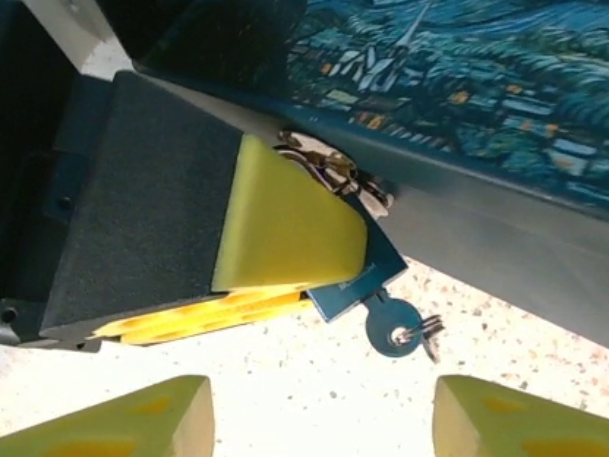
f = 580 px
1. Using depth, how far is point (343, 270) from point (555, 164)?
about 5.5 cm
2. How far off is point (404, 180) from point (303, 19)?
about 5.5 cm
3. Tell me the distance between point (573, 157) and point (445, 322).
about 13.7 cm
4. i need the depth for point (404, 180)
about 12.6 cm
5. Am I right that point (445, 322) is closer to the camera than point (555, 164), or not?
no
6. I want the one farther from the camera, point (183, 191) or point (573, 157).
point (183, 191)
